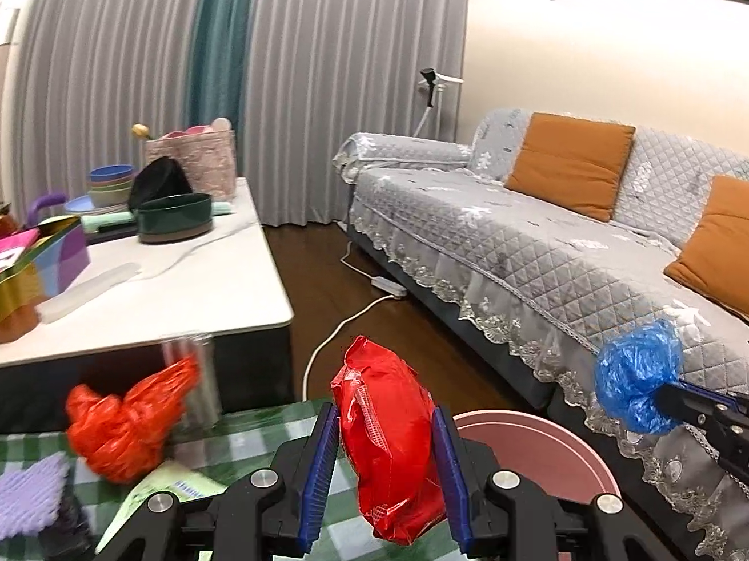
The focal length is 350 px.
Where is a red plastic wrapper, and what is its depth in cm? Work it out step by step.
Position in the image: (385, 410)
Opposite edges: (344, 449), (430, 431)
Apparent size = sqrt((430 - 344)^2 + (449 - 431)^2) = 88 px
Physical size: about 2.8 cm
Distance from the camera = focal length * physical size / apparent size = 350 * 2.8 / 88 = 11.1 cm
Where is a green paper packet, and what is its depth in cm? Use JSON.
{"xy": [188, 484], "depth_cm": 23.7}
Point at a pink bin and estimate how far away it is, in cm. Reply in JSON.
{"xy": [531, 446], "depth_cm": 40.8}
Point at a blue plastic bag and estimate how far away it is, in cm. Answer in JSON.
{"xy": [636, 363], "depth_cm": 17.3}
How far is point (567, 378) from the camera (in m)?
0.640
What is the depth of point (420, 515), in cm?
10.2
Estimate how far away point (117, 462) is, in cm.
20.0
